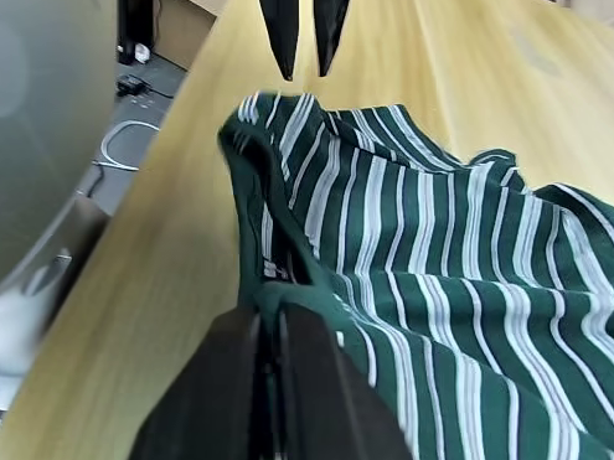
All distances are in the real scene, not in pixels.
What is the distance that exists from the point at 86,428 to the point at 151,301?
0.063 metres

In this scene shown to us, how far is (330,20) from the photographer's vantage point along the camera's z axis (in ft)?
0.715

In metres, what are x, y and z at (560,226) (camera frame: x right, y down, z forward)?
(0.161, -0.001, 0.259)

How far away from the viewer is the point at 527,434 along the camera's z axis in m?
0.162

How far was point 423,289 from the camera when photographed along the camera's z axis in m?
0.199

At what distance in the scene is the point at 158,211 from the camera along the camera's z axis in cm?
22.0

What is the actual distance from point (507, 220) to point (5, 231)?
0.883 ft

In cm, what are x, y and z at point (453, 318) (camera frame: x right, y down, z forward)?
(7.3, 4.4, 19.1)

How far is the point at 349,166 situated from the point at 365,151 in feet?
0.077

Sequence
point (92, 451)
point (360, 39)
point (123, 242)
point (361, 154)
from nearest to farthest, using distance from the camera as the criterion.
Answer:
point (92, 451) < point (123, 242) < point (361, 154) < point (360, 39)

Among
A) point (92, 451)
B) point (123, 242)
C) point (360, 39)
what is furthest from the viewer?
point (360, 39)

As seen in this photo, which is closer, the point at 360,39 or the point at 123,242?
the point at 123,242

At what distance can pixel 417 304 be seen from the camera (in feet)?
0.627

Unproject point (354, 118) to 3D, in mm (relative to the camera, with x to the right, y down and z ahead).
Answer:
(36, -86, 315)

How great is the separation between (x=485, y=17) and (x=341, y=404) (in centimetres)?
70.2

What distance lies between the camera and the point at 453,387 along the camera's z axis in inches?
6.50

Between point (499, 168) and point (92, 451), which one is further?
point (499, 168)

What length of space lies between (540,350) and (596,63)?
58.9cm

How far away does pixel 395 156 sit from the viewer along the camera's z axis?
287mm

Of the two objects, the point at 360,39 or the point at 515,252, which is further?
the point at 360,39

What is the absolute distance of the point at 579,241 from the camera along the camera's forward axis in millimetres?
254

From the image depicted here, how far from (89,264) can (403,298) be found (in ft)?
0.535

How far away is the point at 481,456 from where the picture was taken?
0.504 feet
